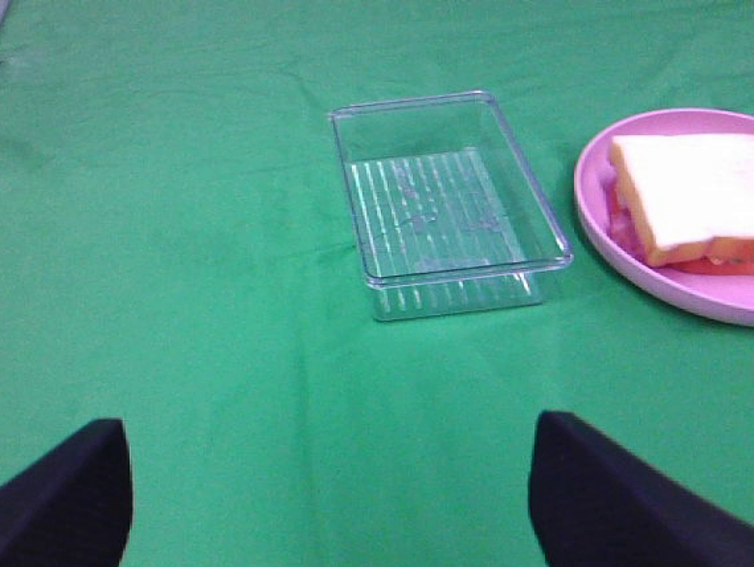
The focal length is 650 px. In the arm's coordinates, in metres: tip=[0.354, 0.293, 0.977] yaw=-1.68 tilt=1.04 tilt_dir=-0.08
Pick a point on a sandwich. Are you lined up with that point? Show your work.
Sandwich: at (688, 196)
Where the gripper would land, going straight down: below the picture
Offset right in the picture: about 0.238 m
Offset up in the picture: about 0.276 m
Picture right, in the arm's axes = (cos(yaw), sin(yaw)) = (cos(-1.68), sin(-1.68)) = (-0.109, -0.994)
Picture up, in the arm's axes = (-sin(yaw), cos(yaw)) = (0.994, -0.109)
Move = offset right * picture right + offset up * picture up = 0.238 * (-0.109, -0.994) + 0.276 * (0.994, -0.109) = (0.248, -0.267) m
Target = tip + move = (0.354, 0.293) + (0.248, -0.267) = (0.602, 0.026) m
Distance to move = sqrt(0.248^2 + (-0.267)^2) = 0.364 m
Lined up (within 0.02 m)? 0.364 >= 0.02, so no
